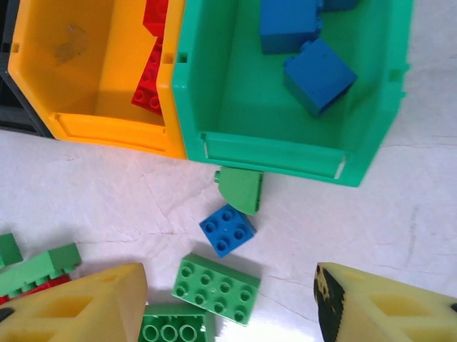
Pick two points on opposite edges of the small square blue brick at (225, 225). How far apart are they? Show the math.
Real span ≈ 3.1 cm
Edges: (216, 211), (239, 245)
Span in pixels = √((239 − 216)² + (245 − 211)²) = 41 px
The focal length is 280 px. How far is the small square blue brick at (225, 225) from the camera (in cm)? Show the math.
Depth = focal length × real span / span in pixels = 280 × 3.1 / 41 = 21.2 cm
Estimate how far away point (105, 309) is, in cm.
6.5
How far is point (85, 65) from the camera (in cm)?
24.2
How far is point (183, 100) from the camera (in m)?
0.168
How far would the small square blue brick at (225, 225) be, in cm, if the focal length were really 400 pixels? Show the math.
Depth = focal length × real span / span in pixels = 400 × 3.1 / 41 = 30.2 cm
